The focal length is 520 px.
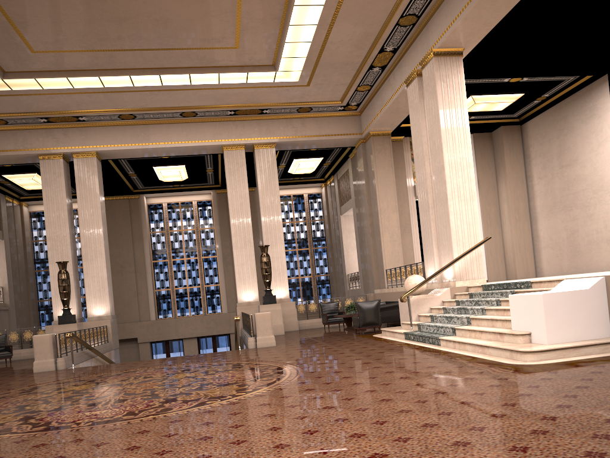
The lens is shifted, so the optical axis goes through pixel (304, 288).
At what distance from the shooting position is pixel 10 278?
21.1 meters

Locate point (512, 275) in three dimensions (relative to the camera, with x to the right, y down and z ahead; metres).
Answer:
(7.32, -0.50, 18.56)

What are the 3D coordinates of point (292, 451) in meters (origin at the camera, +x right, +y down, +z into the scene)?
(-0.09, 1.13, 3.68)

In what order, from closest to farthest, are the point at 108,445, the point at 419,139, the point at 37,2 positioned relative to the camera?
1. the point at 108,445
2. the point at 37,2
3. the point at 419,139

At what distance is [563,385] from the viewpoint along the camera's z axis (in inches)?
195

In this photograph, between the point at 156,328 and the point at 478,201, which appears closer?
the point at 478,201

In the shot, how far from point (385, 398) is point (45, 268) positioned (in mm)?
22169

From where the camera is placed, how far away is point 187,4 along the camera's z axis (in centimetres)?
1106

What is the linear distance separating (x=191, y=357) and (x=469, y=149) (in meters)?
7.76

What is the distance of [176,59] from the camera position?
13.4m

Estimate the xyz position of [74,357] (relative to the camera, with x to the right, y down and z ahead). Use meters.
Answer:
(-5.42, 1.60, 12.33)

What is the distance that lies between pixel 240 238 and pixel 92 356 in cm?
608

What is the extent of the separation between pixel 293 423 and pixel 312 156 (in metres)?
17.2

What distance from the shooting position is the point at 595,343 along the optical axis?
657 centimetres

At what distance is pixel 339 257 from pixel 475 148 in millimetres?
7564

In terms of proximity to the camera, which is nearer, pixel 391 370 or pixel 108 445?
pixel 108 445

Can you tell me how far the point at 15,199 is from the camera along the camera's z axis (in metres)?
22.1

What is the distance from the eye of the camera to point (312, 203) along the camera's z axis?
2541cm

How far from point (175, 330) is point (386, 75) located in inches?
551

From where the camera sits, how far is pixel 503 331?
299 inches

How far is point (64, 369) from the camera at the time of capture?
11.5 m

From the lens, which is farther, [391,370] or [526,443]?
[391,370]

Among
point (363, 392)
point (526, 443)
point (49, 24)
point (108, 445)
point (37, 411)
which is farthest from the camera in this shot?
point (49, 24)
